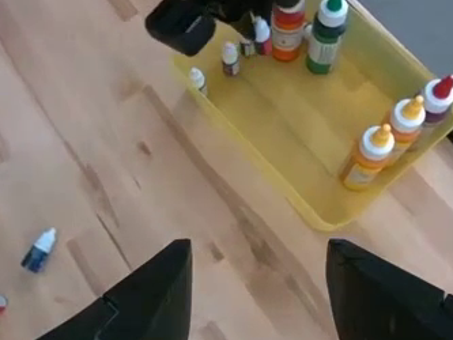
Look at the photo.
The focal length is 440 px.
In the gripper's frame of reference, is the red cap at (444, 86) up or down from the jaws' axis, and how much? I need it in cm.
up 0.2 cm

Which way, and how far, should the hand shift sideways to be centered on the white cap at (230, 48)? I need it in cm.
left 0.5 cm

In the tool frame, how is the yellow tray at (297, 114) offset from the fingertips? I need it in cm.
right 7.0 cm; down 4.5 cm; forward 40.4 cm

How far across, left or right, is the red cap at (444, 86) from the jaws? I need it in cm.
right 18.1 cm

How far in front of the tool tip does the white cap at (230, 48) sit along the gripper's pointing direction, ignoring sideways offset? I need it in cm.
41.5 cm

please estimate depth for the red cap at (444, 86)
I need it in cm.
38.7 cm

